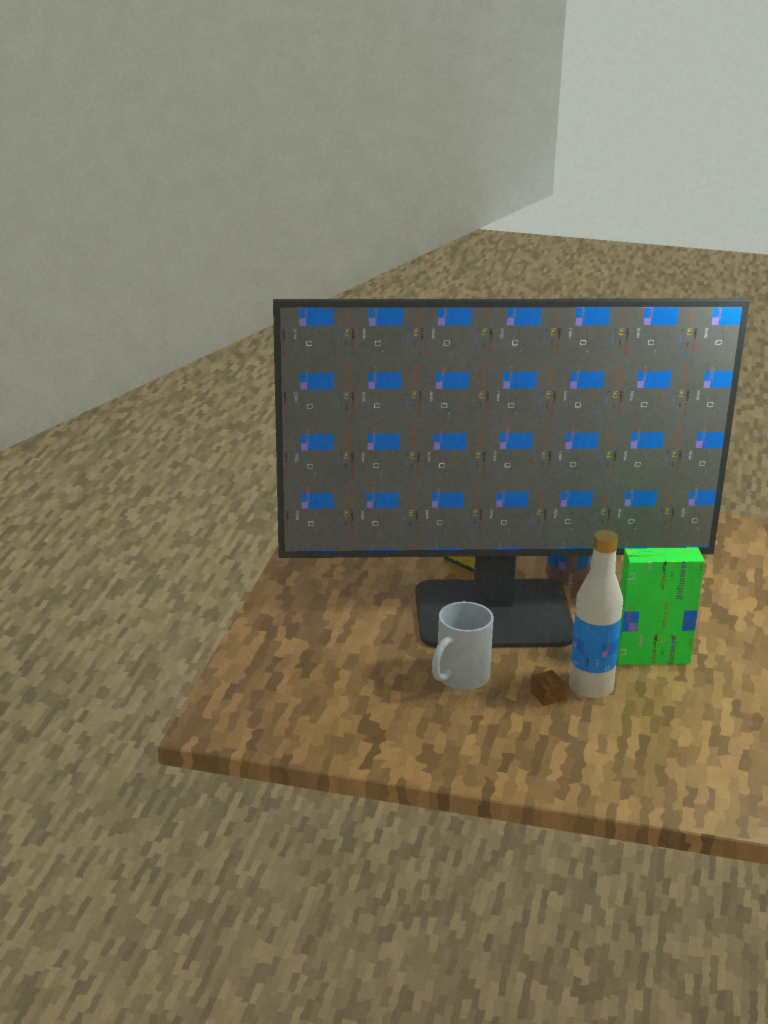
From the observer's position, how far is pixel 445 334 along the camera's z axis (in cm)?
192.3

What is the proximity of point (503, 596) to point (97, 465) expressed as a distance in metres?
2.628

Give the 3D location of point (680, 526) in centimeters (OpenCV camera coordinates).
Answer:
(41.6, 2.0, 207.8)

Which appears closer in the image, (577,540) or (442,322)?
(442,322)

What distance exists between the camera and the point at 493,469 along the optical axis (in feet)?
6.632

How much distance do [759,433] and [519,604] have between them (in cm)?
286.5

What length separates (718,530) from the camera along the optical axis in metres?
2.369

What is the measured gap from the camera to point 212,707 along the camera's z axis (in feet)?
6.353

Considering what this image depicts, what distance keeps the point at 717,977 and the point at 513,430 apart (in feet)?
4.306

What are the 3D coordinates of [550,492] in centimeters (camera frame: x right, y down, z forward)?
(22.9, -2.7, 204.3)

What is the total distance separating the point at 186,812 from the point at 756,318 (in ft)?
11.288

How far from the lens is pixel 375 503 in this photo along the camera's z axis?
2.039m

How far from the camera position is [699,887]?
2.961 m

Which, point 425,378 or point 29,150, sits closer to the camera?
point 425,378

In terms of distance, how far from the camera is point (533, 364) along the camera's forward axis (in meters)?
1.949

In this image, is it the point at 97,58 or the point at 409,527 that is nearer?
the point at 409,527

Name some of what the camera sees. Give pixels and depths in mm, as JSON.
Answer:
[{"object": "block", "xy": [548, 687], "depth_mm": 1942}, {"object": "mug", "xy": [463, 646], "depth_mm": 1946}]

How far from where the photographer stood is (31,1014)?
265.2 centimetres
